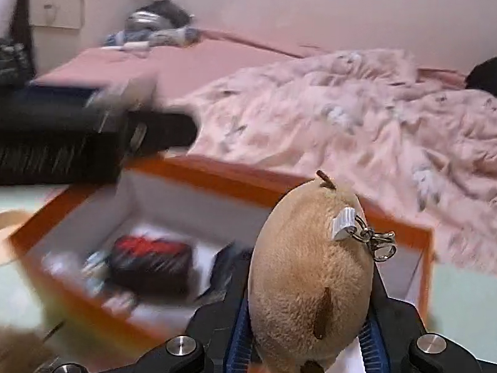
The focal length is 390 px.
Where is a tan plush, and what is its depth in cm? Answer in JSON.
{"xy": [310, 282], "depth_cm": 8.3}
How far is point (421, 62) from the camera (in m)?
1.292
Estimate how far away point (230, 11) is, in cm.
142.7
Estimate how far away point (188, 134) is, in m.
0.186
